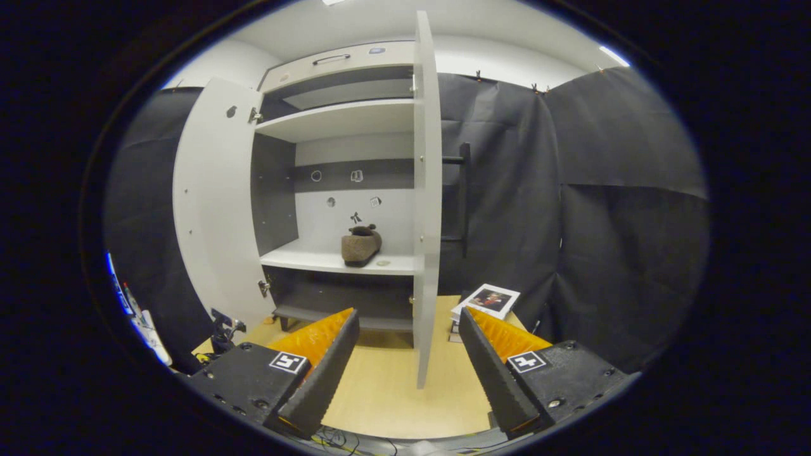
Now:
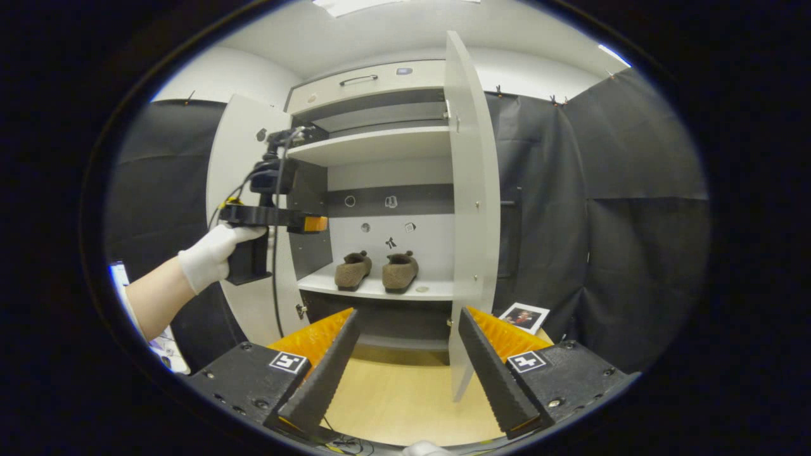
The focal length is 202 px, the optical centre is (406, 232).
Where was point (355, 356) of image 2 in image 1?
hidden
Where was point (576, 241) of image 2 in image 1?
[549, 225]
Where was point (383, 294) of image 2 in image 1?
[342, 267]
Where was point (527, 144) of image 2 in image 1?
[502, 126]
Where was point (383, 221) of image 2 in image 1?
[349, 195]
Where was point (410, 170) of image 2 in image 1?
[376, 146]
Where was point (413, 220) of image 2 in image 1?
[379, 195]
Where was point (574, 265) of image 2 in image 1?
[547, 249]
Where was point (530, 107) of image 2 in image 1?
[509, 92]
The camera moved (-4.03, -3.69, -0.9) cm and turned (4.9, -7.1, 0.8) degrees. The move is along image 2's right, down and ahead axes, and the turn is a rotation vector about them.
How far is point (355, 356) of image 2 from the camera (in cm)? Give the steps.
In image 1: hidden, so can't triangulate
Estimated depth ≈ 56.5 cm
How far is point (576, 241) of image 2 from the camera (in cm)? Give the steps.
In image 1: (549, 225)
Lens distortion: too large to triangulate
Estimated depth ≈ 82.3 cm
